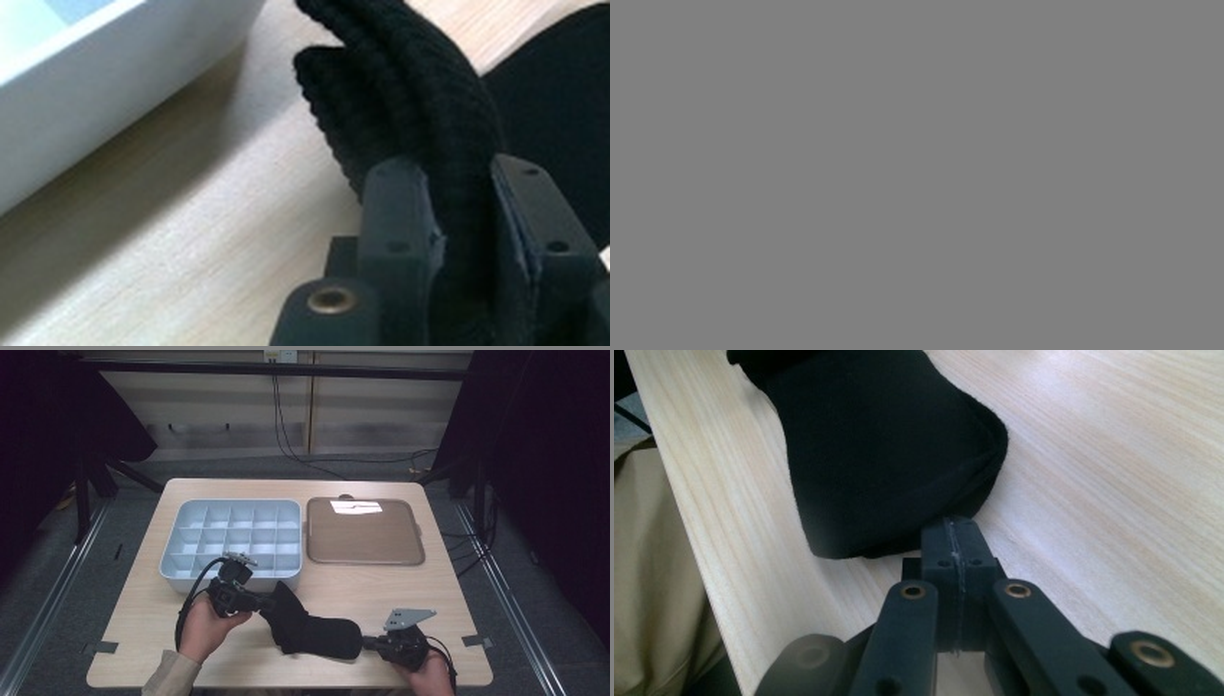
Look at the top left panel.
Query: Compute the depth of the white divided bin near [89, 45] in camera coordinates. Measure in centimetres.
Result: roughly 11.1 cm
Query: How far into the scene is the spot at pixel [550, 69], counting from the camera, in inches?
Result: roughly 8.9 in
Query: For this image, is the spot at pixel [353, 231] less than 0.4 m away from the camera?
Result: yes
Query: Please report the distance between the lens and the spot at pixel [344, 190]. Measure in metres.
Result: roughly 0.202 m
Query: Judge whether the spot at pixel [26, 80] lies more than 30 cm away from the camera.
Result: no
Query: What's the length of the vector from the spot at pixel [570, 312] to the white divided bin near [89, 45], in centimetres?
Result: roughly 9.0 cm
